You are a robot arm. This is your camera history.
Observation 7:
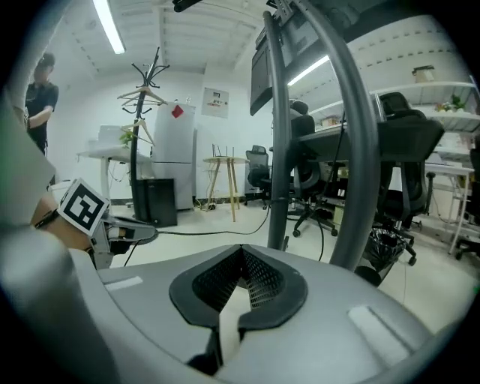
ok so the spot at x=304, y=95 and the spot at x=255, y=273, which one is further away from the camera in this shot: the spot at x=304, y=95
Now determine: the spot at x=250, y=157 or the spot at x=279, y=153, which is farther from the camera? the spot at x=250, y=157
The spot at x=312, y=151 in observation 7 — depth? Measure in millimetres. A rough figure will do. 280 mm
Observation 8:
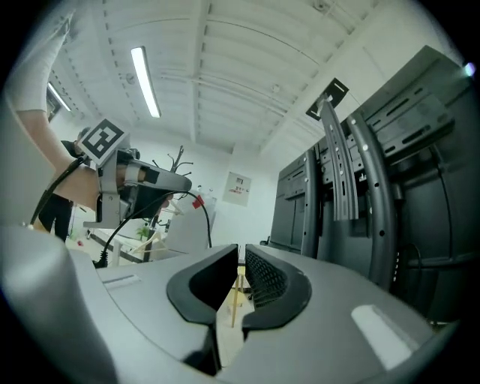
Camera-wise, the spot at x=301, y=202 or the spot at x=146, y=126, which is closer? the spot at x=301, y=202
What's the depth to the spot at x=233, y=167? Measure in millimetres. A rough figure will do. 2208 mm
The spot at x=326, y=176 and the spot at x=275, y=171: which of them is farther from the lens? the spot at x=275, y=171
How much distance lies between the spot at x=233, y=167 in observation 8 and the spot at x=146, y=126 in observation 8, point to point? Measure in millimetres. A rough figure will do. 2432 mm
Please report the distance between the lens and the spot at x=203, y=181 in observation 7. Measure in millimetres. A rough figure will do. 1836 mm
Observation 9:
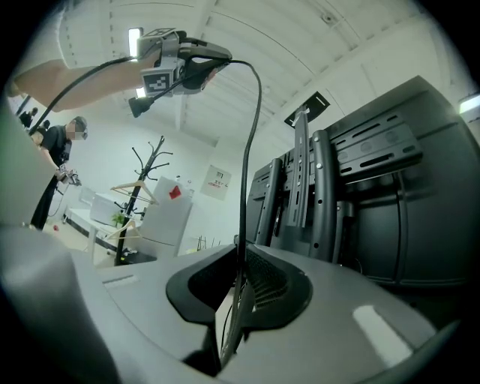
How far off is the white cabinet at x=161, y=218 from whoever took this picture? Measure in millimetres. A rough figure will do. 1268 mm
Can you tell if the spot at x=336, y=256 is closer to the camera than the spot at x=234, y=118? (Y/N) Y
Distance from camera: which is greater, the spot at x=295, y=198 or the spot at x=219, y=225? the spot at x=219, y=225
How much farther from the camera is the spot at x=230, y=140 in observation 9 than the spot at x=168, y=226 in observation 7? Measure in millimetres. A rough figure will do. 1418 mm
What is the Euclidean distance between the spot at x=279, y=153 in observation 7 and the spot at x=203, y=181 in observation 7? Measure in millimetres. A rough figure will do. 1720 mm
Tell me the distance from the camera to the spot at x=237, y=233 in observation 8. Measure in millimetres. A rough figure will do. 1897 mm
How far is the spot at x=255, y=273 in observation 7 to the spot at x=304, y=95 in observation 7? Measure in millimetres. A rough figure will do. 3711 mm
